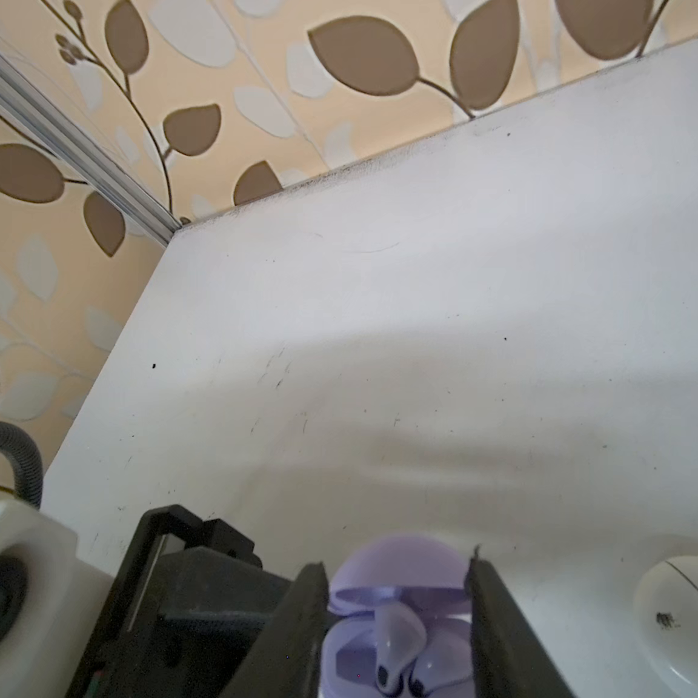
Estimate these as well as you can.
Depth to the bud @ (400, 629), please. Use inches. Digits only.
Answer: 4.2
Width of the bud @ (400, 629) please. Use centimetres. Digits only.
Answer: 1.3
